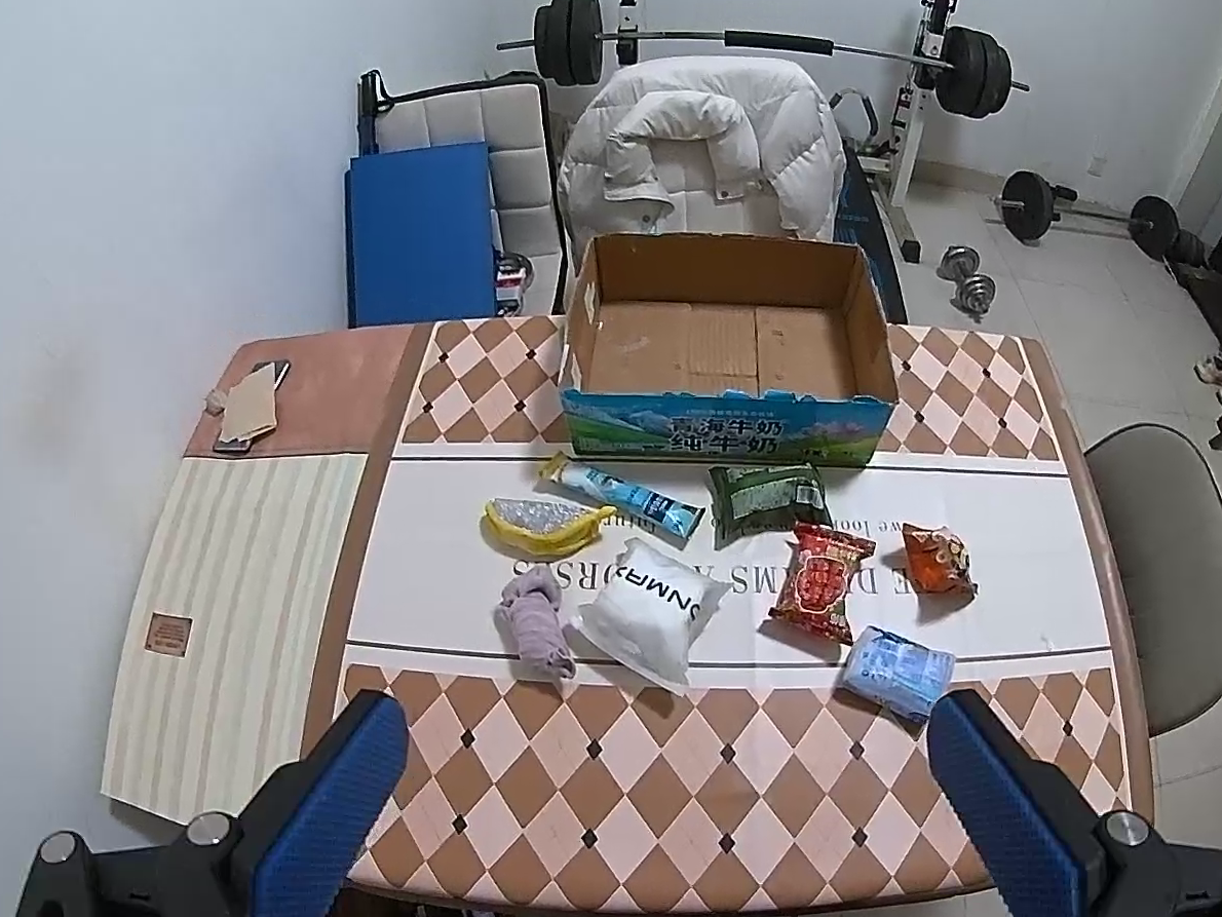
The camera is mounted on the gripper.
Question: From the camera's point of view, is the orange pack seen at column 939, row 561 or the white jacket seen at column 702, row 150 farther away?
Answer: The white jacket, by depth.

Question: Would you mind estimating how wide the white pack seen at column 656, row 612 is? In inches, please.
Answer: 3.6 inches wide.

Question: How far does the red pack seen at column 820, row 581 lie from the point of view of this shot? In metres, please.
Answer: The red pack seen at column 820, row 581 sits about 0.566 metres away.

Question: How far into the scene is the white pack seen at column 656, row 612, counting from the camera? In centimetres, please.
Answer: The white pack seen at column 656, row 612 sits about 52.8 centimetres away.

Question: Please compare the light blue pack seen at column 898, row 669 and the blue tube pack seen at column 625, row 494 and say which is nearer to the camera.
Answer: Looks like the light blue pack.

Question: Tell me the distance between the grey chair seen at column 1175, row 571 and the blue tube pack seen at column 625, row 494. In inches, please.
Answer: Roughly 24.4 inches.

